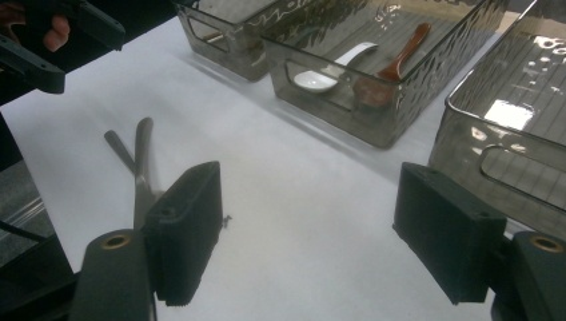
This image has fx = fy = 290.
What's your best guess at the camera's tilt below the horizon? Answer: roughly 50°
